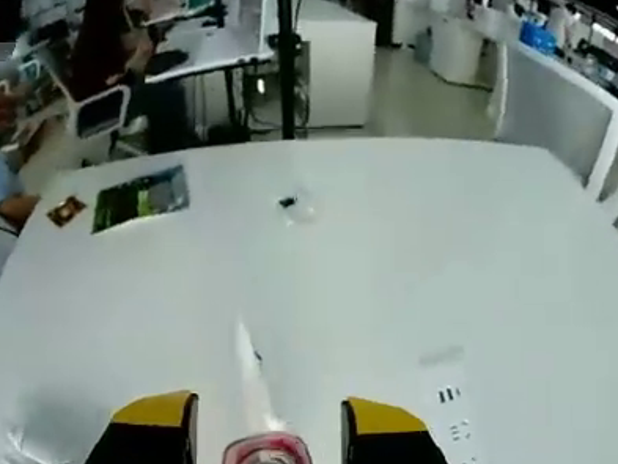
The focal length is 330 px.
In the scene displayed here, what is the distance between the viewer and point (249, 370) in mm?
301

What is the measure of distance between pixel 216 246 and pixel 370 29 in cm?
177.1

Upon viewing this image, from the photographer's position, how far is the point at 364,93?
1952 millimetres

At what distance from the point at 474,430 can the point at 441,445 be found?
42 mm

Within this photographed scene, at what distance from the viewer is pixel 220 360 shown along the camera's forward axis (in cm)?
30.5

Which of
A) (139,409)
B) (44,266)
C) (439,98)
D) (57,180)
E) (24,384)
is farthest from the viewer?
(439,98)

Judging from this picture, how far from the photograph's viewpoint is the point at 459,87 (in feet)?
10.069

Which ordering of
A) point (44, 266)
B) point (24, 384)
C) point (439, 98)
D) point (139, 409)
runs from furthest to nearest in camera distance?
point (439, 98), point (44, 266), point (24, 384), point (139, 409)

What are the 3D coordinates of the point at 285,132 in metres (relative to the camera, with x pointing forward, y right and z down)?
(0.926, -0.063, -0.285)

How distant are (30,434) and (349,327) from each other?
0.359 meters

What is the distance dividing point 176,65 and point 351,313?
0.584 metres

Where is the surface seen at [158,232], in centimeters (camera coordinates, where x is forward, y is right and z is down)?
(42.2, -20.5, -0.1)

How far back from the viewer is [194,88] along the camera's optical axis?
1681mm

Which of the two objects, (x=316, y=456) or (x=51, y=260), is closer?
(x=316, y=456)

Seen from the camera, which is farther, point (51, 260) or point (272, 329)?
point (51, 260)

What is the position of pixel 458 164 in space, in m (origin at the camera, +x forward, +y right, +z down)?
(0.587, 0.289, -0.130)

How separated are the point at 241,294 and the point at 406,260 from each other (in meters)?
0.209

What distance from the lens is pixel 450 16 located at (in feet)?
8.927

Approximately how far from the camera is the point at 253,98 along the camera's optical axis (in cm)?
223.6

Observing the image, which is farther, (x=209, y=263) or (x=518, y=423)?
(x=209, y=263)

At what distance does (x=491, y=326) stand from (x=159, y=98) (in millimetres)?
1794

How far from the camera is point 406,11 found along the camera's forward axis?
3399mm

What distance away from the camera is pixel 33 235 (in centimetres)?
40.7
